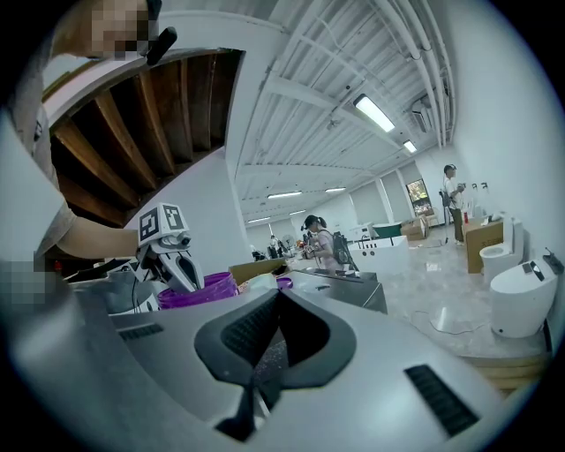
**Depth reading at the surface at (230, 171)?
A: 4.13 m
B: 1.97 m
C: 0.94 m**
B

**What's the range from the camera to the surface at (290, 227)?
A: 5.26 m
B: 8.90 m
C: 3.11 m**
A

**Depth of the surface at (244, 254) from the viewer?
A: 1.71 m
B: 0.82 m**
A

**depth check: the surface at (259, 178) beyond the surface at (296, 218)?
A: Yes
B: No**
B

